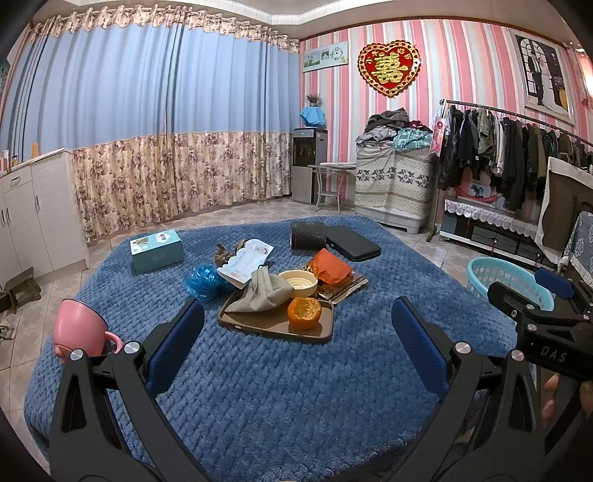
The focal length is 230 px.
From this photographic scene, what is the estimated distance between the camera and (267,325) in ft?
0.910

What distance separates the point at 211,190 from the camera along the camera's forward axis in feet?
8.473

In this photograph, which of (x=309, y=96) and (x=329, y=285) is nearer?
(x=329, y=285)

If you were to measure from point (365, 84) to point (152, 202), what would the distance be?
2.854 meters

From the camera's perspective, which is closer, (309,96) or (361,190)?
(361,190)

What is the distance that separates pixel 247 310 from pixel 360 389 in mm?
166

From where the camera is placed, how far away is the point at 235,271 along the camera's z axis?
350 millimetres

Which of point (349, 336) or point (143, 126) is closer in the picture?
point (349, 336)

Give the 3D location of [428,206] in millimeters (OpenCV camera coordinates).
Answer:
(1331, -299, 2028)

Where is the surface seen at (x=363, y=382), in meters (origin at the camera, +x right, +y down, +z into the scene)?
(0.070, 0.152, 0.195)

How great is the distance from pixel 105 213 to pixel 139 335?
7.406 feet

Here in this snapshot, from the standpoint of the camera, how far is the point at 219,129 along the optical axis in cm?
237.9

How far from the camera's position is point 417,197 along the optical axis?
192.7 cm

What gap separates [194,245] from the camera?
1.594 ft

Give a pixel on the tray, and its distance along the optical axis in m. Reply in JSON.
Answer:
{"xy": [259, 323], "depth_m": 0.280}

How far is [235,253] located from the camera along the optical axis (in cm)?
42.2

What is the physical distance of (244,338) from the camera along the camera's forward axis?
25.6 cm

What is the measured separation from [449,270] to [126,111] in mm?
3132
